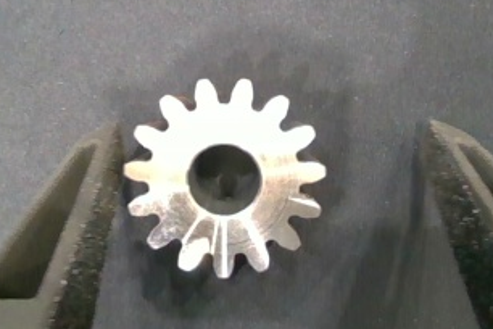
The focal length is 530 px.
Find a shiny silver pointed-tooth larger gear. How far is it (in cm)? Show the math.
Location: (215, 234)
Edges: (129, 179), (321, 179)
Apparent size = 321 - 129 = 192 px
True size ≈ 3.9 cm
Distance = focal length * true size / apparent size = 530 * 3.9 / 192 = 10.8 cm
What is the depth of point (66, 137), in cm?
13.3
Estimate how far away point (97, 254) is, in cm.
9.7
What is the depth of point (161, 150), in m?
0.105
